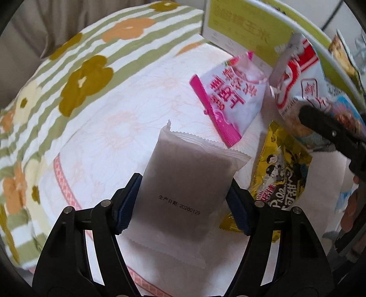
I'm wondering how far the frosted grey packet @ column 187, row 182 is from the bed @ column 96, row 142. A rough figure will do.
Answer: 13 centimeters
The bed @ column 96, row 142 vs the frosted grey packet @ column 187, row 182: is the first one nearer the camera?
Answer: nope
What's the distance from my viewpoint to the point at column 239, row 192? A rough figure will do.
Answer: 9 centimeters
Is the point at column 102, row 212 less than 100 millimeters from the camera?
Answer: yep
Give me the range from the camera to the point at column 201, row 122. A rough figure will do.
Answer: 17 centimeters
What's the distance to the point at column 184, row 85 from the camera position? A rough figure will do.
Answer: 19 centimeters
